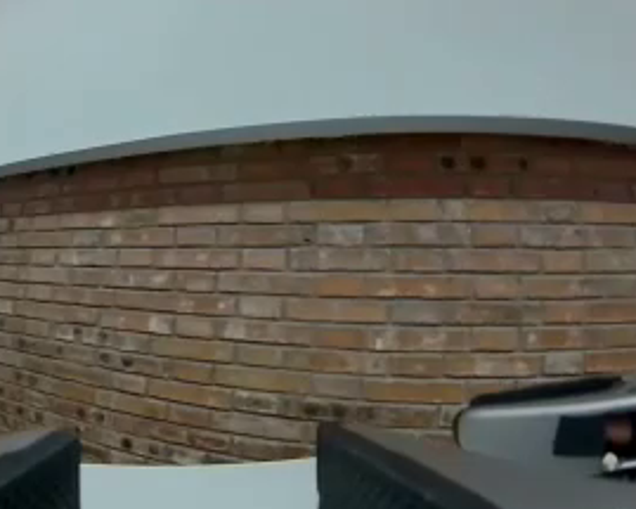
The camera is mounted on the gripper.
Can you tell how far the surface at [187, 76] is from the camera? Use mm. Roughly is fine. Digits only.
Answer: 772
Depth of the surface at [140, 455] from the viewer? Use mm. Roughly is fine. Digits only.
Answer: 801
Which one is more in the foreground, the surface at [400, 39] or the surface at [183, 228]?
Answer: surface at [400, 39]
